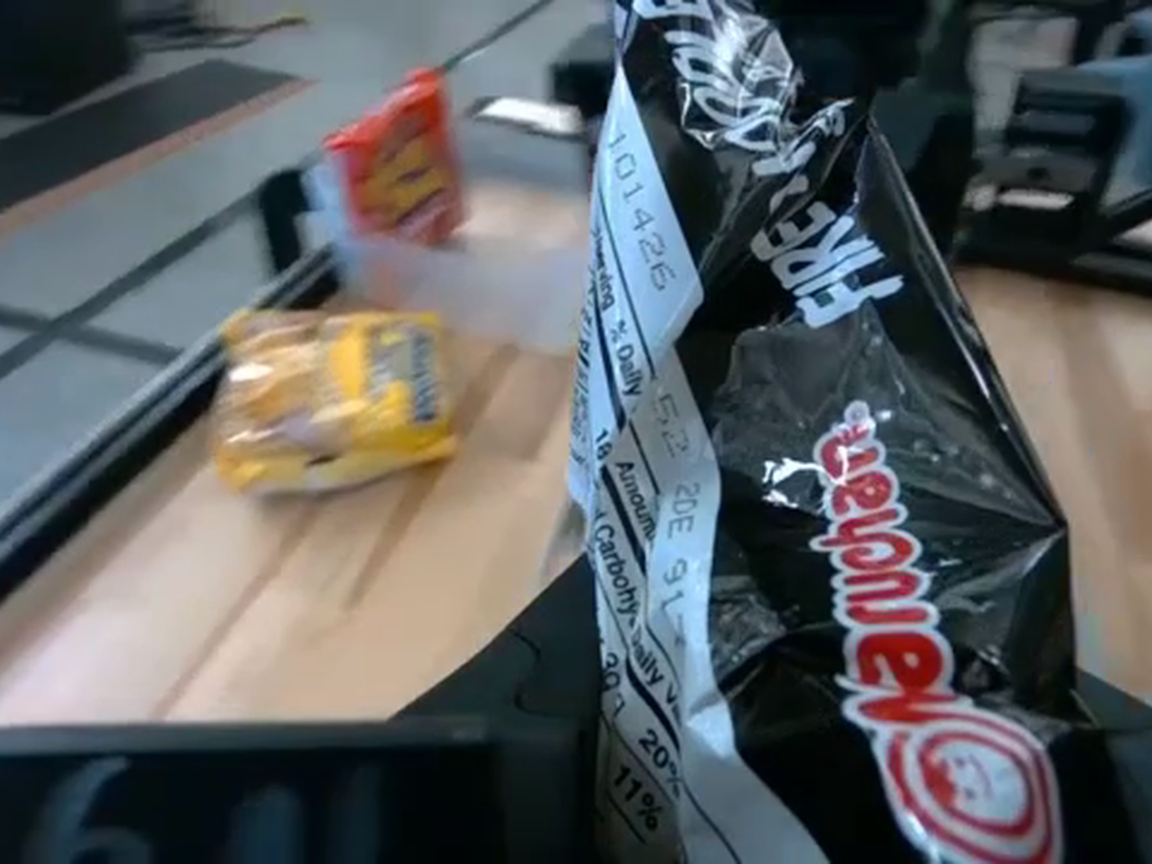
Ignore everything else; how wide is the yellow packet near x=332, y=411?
I'd say 11.1 centimetres.
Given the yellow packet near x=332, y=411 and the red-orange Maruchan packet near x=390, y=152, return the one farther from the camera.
The red-orange Maruchan packet is further away.
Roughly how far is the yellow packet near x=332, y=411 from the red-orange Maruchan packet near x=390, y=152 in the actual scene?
Somewhere around 19.2 centimetres.
